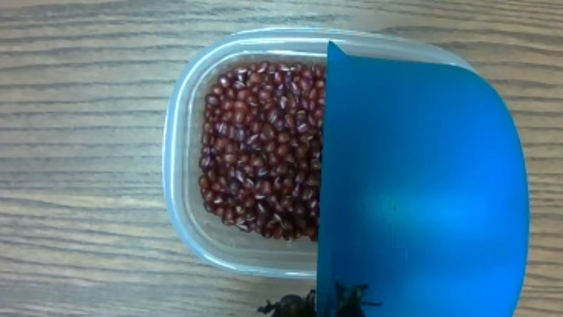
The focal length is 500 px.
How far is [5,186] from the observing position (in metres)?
0.306

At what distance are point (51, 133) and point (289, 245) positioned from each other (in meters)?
0.156

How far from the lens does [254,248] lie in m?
0.257

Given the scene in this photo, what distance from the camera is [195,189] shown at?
0.832ft

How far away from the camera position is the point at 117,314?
0.315m

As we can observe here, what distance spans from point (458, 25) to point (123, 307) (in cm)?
27.1

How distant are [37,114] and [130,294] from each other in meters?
0.120

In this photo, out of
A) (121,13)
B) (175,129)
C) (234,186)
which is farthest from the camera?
(121,13)

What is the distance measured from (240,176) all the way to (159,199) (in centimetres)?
7.5

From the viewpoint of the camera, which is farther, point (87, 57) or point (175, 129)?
point (87, 57)

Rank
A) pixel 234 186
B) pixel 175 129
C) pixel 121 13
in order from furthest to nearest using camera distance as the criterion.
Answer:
pixel 121 13, pixel 234 186, pixel 175 129

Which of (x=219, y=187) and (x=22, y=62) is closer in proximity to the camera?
(x=219, y=187)

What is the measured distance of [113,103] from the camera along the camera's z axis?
11.92 inches

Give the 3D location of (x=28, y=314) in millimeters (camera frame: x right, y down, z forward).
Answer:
(-149, 93, 314)

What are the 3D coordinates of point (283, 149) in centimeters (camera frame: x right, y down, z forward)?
(0.2, -0.5, 25.6)

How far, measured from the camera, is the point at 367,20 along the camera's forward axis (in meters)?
0.300

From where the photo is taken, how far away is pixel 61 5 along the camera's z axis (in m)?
0.297

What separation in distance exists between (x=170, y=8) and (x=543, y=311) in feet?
1.019

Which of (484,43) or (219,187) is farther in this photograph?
(484,43)

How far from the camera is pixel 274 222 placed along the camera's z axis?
26.4cm

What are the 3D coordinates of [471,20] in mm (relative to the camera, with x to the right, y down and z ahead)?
(121, -88, 301)

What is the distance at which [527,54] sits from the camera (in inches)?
11.97

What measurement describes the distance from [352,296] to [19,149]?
0.886 feet
